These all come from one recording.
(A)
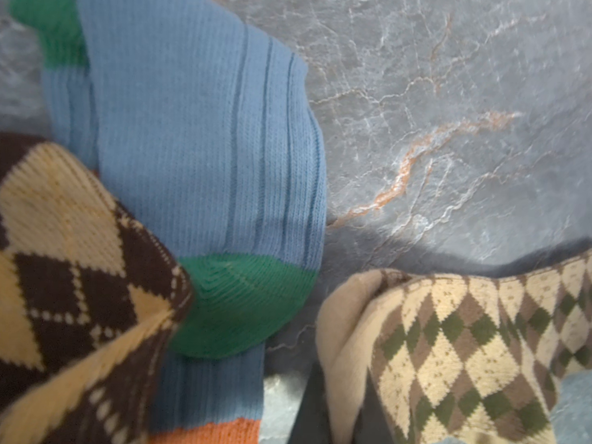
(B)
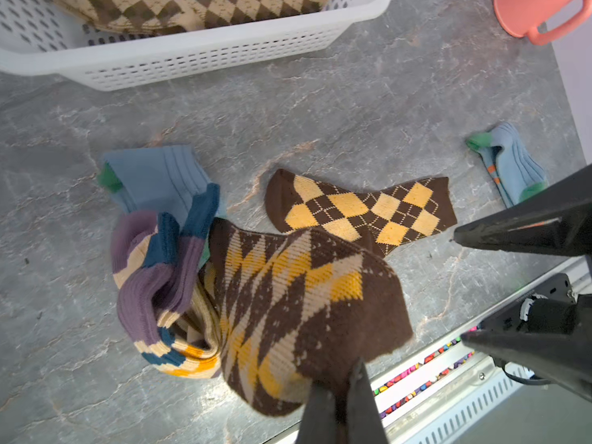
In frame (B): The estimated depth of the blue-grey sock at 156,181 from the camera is 11.7 inches.
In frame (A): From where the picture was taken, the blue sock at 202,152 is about 3.9 inches away.
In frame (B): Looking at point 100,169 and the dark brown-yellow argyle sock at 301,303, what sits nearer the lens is the dark brown-yellow argyle sock at 301,303.
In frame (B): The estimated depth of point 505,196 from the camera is 15.4 inches.
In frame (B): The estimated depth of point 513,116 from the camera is 16.3 inches.
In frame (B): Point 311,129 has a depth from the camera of 13.9 inches.
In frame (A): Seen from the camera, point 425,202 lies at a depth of 5.5 inches.
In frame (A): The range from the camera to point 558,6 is 6.4 inches.
